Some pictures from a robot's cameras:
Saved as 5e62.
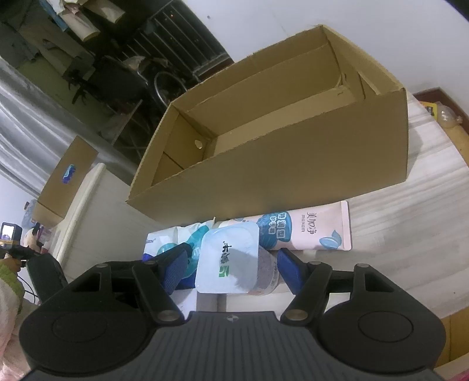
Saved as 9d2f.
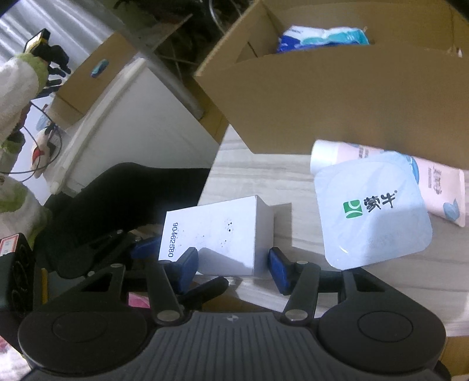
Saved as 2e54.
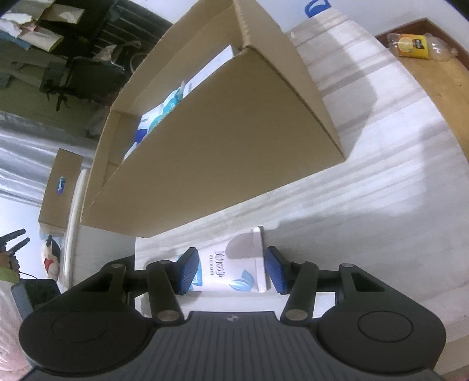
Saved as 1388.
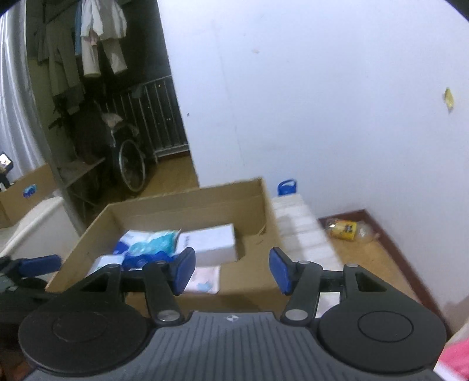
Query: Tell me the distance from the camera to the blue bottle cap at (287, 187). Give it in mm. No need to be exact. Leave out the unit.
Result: 758
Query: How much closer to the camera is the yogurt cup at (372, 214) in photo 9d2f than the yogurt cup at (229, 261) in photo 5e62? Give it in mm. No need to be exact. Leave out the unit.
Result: 82
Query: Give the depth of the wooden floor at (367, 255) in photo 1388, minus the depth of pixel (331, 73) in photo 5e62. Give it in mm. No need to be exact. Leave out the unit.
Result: 486
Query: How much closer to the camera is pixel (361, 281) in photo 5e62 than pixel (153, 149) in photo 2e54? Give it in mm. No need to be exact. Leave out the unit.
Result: 57
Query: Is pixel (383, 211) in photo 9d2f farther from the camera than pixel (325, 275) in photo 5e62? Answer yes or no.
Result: yes
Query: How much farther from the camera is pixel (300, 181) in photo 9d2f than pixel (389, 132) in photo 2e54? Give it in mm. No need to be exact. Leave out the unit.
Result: 85
